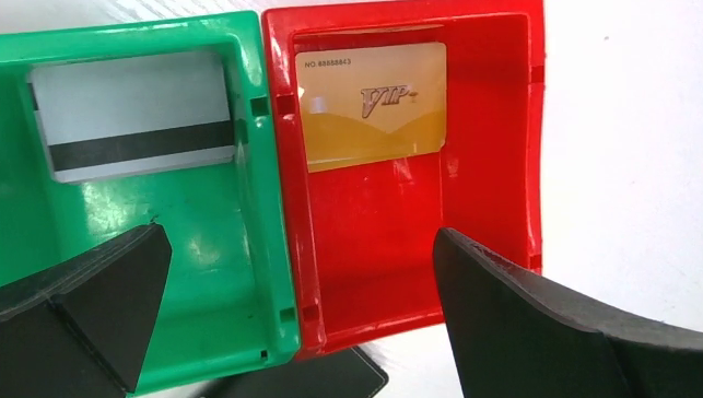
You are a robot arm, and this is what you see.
Of the point at (x=453, y=192) and the point at (x=18, y=113), the lower depth value goes to the point at (x=18, y=113).
The vector from the point at (x=453, y=192) to the point at (x=417, y=190) has a length of 0.8in.
The camera is separated from the point at (x=417, y=190) by 11.5in.
The distance from the camera to the point at (x=222, y=371) comes out to 9.3in.
For the point at (x=101, y=8) versus the point at (x=541, y=343), the deeper object is the point at (x=101, y=8).
The distance from the camera to the point at (x=648, y=180) comes out to 13.7in.
Going straight from the point at (x=541, y=343) to the point at (x=18, y=113) covers 9.1in.
